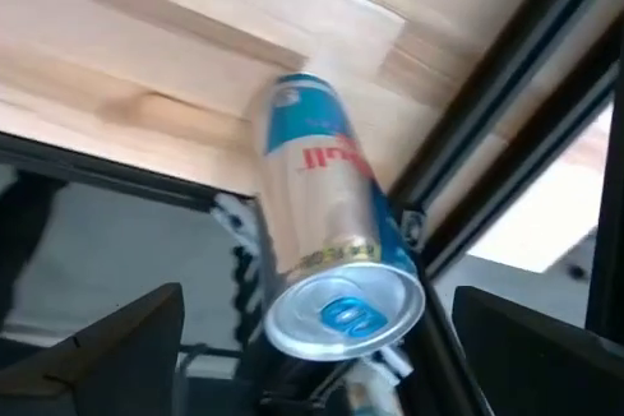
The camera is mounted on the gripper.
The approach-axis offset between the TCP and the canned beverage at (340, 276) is 2.2 cm.
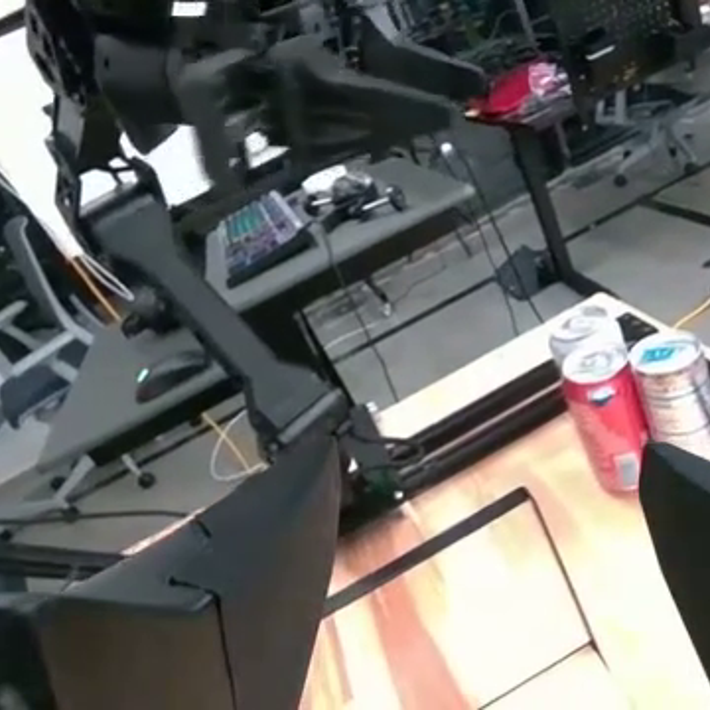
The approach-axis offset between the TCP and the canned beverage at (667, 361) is 33.6 cm.
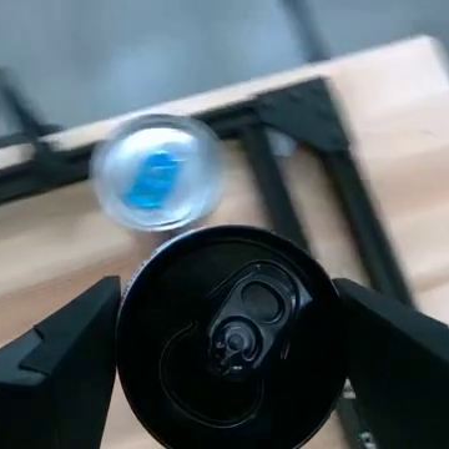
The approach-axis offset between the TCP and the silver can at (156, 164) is 7.5 cm.
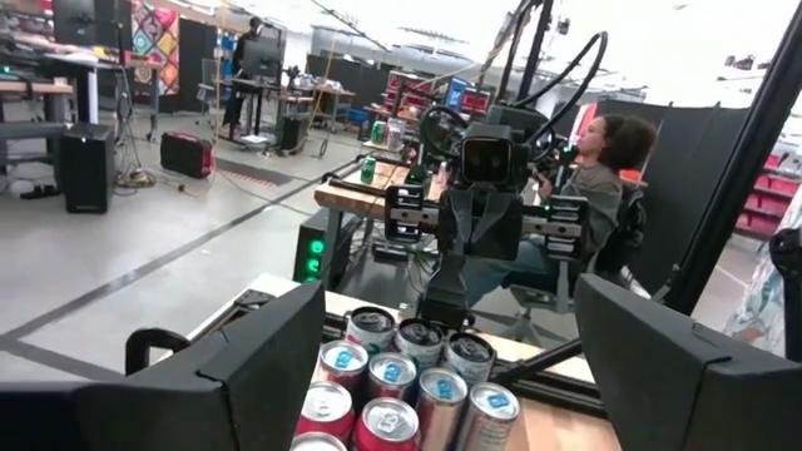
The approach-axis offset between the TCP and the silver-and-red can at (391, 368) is 26.6 cm.
